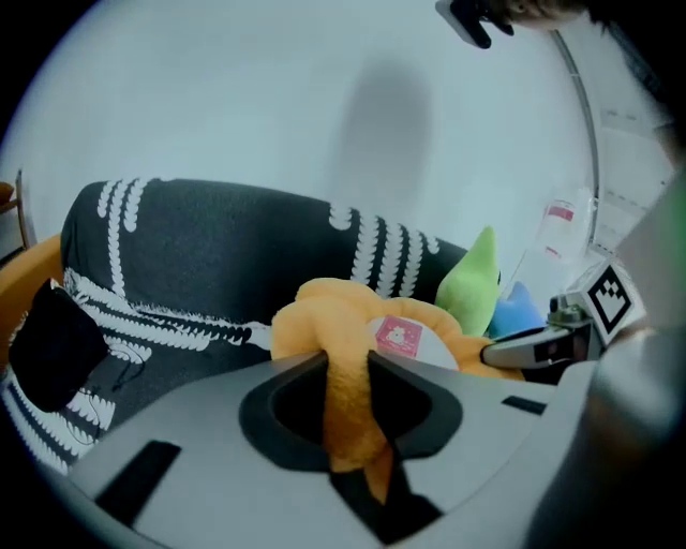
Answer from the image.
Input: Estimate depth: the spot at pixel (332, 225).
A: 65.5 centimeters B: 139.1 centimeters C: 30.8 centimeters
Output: C: 30.8 centimeters
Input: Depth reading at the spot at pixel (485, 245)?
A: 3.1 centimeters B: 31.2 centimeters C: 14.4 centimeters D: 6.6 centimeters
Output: B: 31.2 centimeters
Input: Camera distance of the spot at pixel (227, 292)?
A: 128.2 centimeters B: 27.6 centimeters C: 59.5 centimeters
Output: B: 27.6 centimeters
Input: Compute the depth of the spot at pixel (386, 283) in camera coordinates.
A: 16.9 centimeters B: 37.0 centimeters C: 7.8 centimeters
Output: B: 37.0 centimeters
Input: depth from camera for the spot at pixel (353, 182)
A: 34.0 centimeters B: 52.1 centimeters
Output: A: 34.0 centimeters
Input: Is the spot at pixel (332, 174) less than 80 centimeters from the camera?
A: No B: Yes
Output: B: Yes
